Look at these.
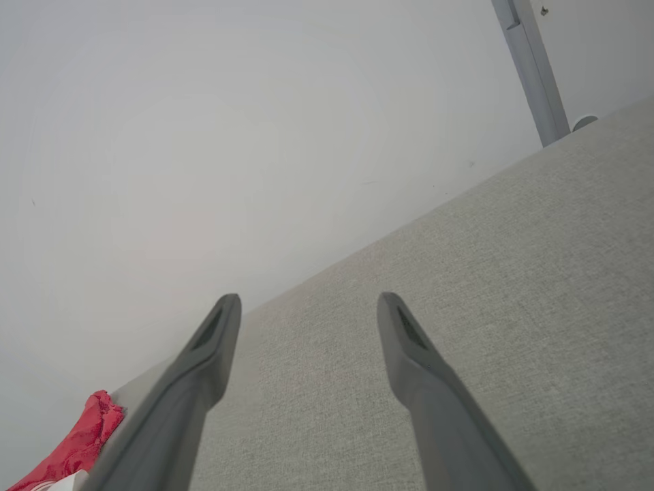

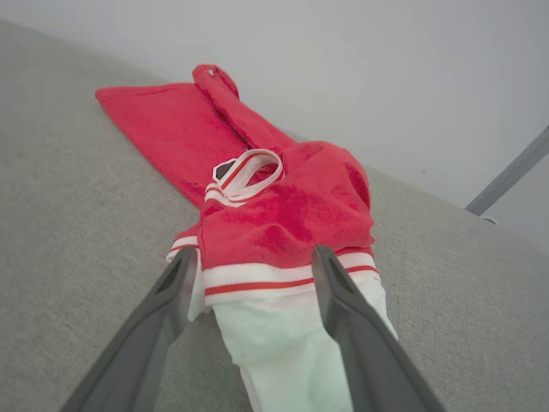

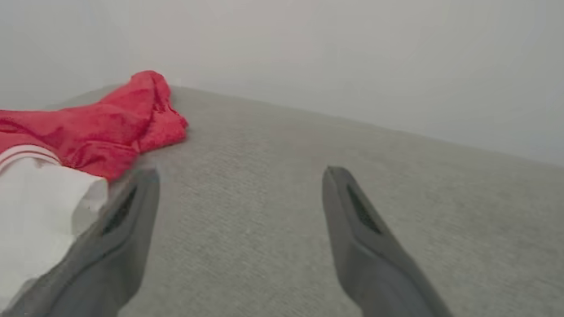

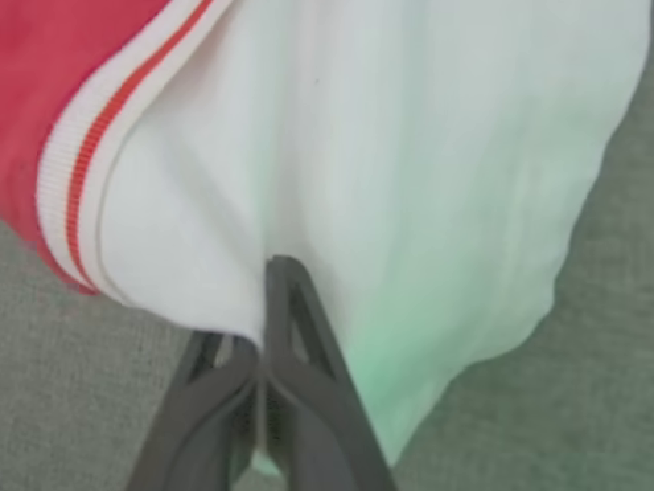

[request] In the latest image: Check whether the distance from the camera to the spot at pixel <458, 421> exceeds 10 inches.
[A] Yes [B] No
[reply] B
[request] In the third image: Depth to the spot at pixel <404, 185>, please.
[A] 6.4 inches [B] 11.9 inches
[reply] B
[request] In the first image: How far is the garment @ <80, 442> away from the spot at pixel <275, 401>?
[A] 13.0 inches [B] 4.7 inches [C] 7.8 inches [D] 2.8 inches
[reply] A
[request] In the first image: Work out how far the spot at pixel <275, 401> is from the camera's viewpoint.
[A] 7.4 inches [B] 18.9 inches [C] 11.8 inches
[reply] C
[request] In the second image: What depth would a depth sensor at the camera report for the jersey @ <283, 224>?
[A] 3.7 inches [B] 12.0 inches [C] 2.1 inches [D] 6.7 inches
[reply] D
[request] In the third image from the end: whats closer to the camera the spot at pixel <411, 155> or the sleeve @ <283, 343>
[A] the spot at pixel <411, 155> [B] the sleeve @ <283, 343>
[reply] B
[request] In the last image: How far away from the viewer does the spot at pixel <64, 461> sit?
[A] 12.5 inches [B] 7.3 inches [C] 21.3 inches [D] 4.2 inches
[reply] B
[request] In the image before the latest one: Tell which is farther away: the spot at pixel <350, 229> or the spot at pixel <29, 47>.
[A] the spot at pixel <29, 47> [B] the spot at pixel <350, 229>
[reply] A
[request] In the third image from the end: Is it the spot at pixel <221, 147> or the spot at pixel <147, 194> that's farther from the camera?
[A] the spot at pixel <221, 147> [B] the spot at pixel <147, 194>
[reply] A
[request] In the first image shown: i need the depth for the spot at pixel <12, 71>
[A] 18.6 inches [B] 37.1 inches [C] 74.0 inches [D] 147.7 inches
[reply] A
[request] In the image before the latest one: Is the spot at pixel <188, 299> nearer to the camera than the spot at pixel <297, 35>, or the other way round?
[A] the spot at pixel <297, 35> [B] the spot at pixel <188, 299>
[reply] B
